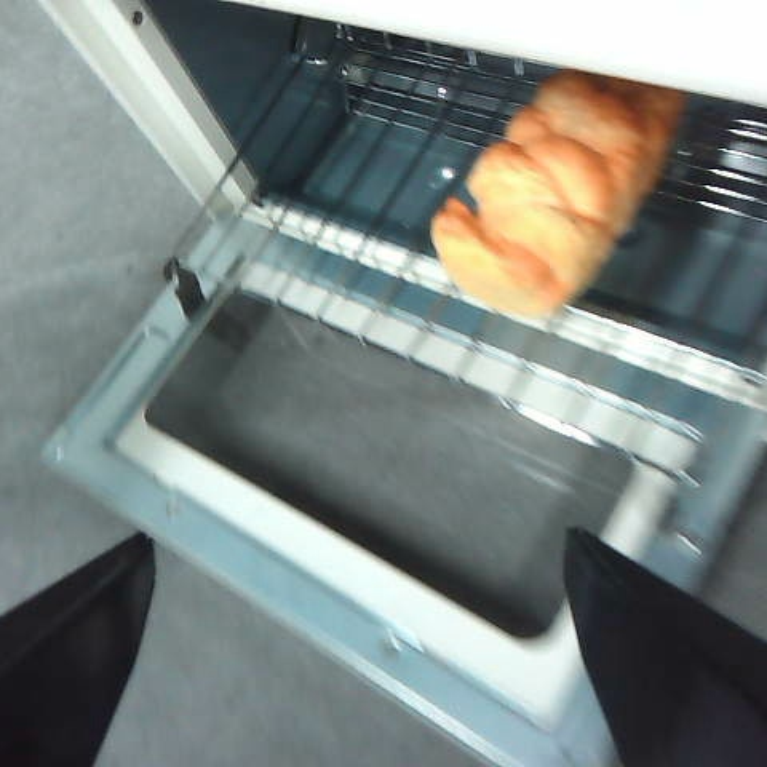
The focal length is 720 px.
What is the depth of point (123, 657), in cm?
10.9
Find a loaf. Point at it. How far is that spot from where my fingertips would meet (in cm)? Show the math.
Where the fingertips would meet: pixel (363, 554), depth ≈ 12.3 cm
Loaf: pixel (561, 184), depth ≈ 24.5 cm
Forward = object depth − fingertip depth = 24.5 − 12.3 = 12.2 cm
Right of the fingertips ≈ 6.8 cm
Down from the fingertips ≈ -9.6 cm
Straight-line distance = √(forward² + right² + down²) = √(12.2² + 6.8² + (-9.6)²) = 16.9 cm
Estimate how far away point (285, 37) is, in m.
0.36
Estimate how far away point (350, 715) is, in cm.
31.7
